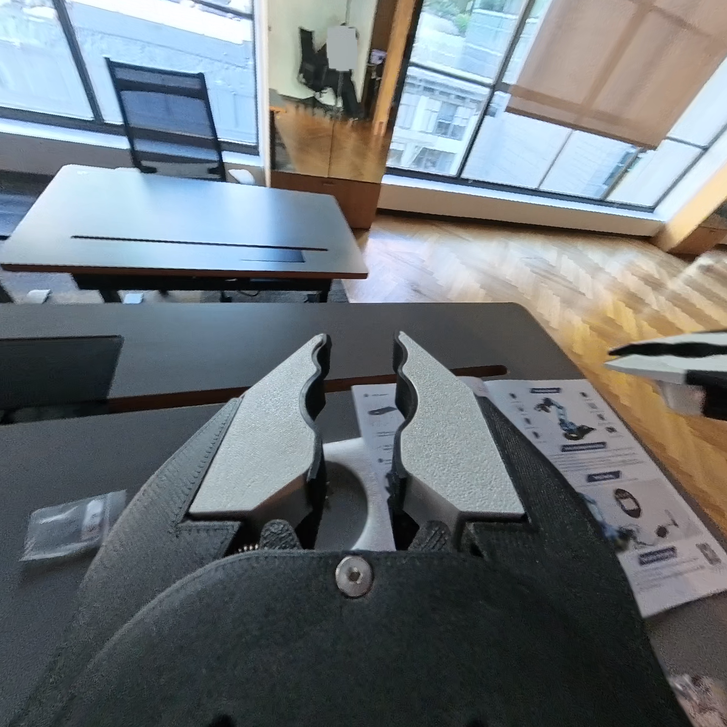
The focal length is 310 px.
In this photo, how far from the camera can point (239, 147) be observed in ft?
8.839

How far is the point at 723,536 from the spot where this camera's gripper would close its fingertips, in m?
0.547

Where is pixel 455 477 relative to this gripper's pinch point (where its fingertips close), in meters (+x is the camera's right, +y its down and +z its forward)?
(0.022, 0.041, -0.083)

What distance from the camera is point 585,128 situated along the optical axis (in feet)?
10.782

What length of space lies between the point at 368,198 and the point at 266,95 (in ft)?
3.324

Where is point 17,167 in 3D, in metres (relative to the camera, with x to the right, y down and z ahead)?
(-2.549, -1.442, 2.245)

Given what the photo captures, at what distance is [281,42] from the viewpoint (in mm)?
1905

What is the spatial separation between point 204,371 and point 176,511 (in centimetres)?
34.6

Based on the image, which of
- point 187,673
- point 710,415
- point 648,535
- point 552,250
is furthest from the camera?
point 552,250

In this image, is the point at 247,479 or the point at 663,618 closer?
the point at 247,479

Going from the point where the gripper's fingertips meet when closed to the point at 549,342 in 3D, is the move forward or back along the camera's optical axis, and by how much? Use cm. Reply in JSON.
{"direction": "forward", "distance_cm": 41.8}

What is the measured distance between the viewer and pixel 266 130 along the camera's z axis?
2.284 metres

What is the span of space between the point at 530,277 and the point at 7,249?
3580 millimetres

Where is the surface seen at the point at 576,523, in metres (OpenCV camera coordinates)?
(0.042, 0.032, 0.061)

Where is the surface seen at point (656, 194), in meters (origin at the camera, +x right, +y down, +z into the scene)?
(4.279, -2.461, 4.451)

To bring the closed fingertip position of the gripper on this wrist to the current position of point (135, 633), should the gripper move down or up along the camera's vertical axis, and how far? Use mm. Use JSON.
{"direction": "down", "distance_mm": 54}

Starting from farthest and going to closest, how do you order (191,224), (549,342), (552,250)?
(552,250) > (191,224) > (549,342)

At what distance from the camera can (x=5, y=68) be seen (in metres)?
2.069

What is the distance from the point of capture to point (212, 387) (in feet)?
1.185

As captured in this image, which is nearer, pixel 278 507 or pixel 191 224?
pixel 278 507

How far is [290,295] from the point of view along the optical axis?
2.113 meters

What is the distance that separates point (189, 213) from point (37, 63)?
2.191 meters

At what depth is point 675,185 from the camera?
439.3 cm

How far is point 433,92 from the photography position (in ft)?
9.300

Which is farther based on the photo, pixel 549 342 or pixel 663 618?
pixel 549 342

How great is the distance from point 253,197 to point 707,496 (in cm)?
295.8

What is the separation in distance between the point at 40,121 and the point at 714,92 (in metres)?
6.637
